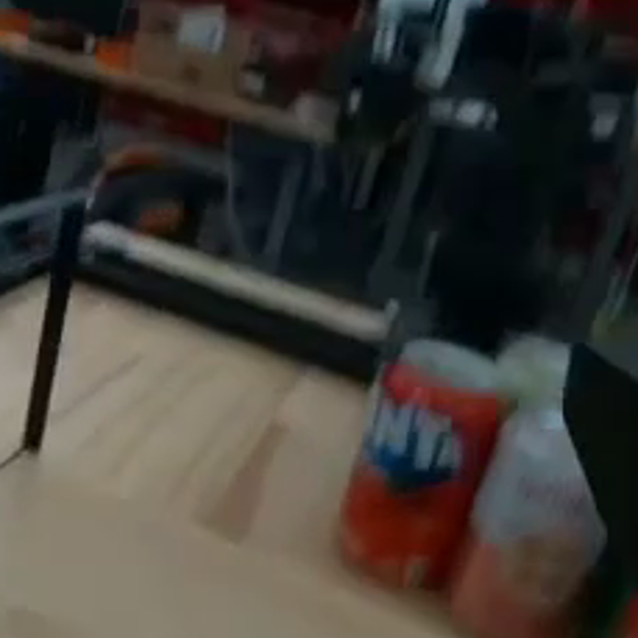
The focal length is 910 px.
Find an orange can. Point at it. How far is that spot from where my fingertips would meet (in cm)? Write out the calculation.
Where the fingertips would meet: at (273, 385), depth ≈ 11.0 cm
Orange can: at (441, 405), depth ≈ 45.7 cm
Ahead = object depth - fingertip depth = 45.7 - 11.0 = 34.7 cm
Right of the fingertips ≈ 11.7 cm
Down from the fingertips ≈ 7.1 cm
Total distance = √(ahead² + right² + down²) = √(34.7² + 11.7² + 7.1²) = 37.3 cm
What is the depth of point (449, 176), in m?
0.600
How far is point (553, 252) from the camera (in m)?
0.630
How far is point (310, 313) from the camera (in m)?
0.843
